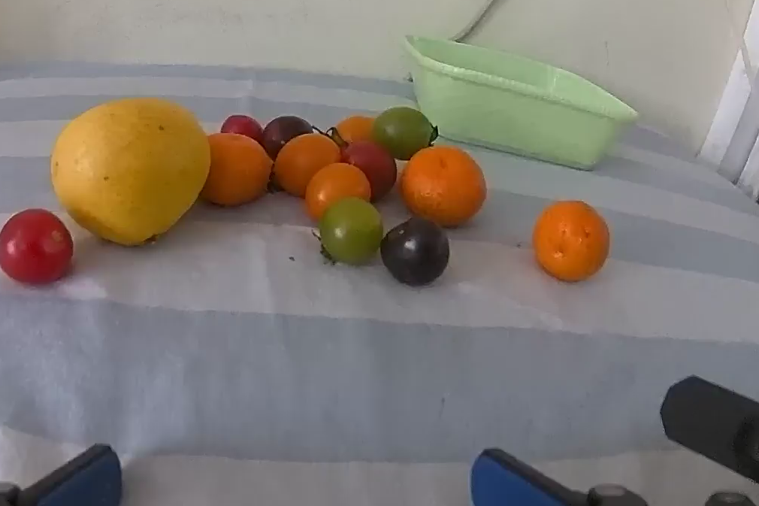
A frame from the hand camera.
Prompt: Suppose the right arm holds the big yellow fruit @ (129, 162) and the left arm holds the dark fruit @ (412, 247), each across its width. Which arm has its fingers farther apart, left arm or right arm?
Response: right arm

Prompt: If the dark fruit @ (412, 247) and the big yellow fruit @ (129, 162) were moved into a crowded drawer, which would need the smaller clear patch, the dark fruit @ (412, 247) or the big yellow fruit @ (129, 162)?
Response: the dark fruit

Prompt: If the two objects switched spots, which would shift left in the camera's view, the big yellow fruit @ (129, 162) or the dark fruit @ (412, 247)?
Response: the dark fruit

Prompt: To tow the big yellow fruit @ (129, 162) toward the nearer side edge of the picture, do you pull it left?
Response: yes

